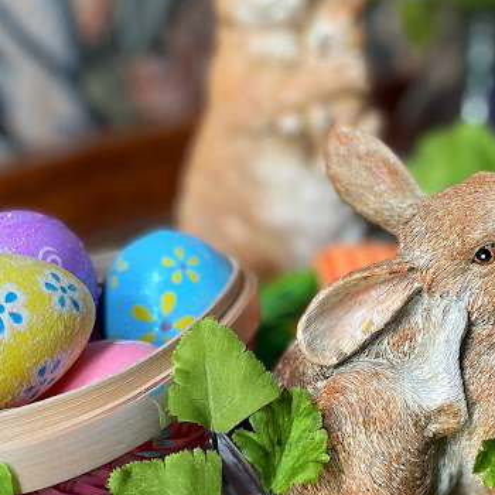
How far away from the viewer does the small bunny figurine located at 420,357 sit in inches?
16.4 inches
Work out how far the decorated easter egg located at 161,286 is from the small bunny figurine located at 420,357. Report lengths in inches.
4.1 inches
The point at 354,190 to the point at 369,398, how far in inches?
2.8 inches
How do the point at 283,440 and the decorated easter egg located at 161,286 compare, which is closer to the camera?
The point at 283,440
